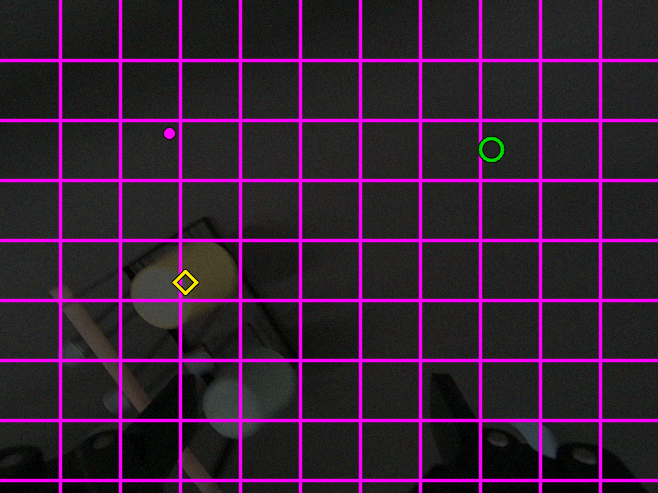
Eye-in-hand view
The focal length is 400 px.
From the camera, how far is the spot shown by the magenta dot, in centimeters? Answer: 45.7 centimetres
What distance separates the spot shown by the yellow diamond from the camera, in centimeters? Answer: 34.7 centimetres
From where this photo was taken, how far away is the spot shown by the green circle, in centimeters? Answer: 43.3 centimetres
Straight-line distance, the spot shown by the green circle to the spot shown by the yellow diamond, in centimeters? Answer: 34.4 centimetres
